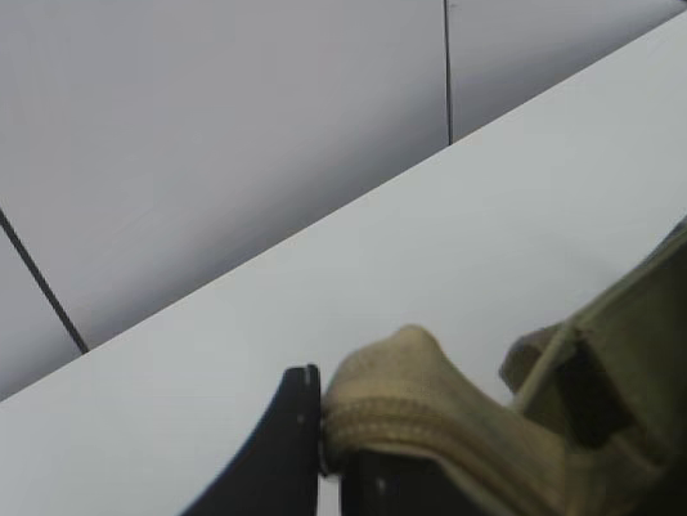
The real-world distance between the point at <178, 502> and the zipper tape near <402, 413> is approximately 28.5 centimeters.
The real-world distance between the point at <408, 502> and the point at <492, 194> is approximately 44.1 centimeters.
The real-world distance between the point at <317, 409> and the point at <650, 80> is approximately 59.2 centimeters.
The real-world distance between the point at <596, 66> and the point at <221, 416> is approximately 48.2 centimeters.
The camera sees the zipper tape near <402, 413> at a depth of 9.5 centimeters.
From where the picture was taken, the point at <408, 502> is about 7.6 centimeters away.
